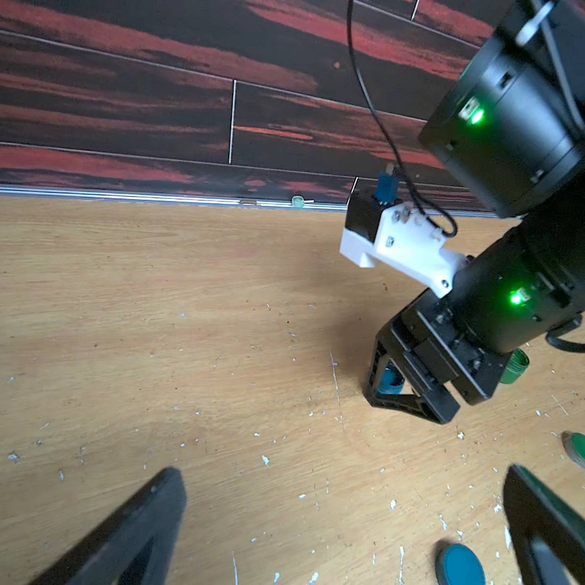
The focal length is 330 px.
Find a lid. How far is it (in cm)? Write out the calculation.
Location: (459, 564)
Edges: (434, 563), (480, 563)
Size in pixels = 480 - 434 = 46 px
Actual size ≈ 3.4 cm
Distance = focal length × actual size / size in pixels = 330 × 3.4 / 46 = 24.4 cm
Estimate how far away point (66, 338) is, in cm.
28.4
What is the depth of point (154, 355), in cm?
29.5
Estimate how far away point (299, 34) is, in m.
0.408
